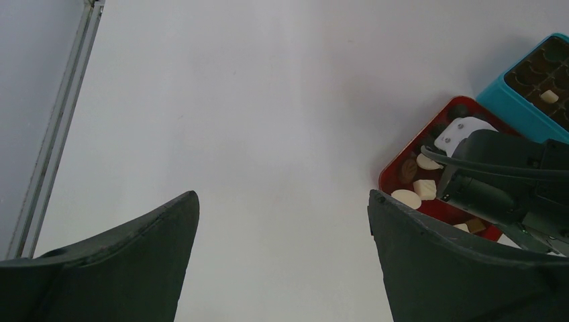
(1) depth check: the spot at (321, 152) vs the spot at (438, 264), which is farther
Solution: The spot at (321, 152)
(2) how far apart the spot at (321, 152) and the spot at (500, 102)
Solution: About 0.29 m
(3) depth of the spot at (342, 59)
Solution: About 0.50 m
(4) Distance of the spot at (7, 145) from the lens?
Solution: About 0.39 m
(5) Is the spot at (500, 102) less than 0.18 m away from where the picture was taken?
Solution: Nope
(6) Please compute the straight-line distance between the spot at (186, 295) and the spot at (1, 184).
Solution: About 0.29 m
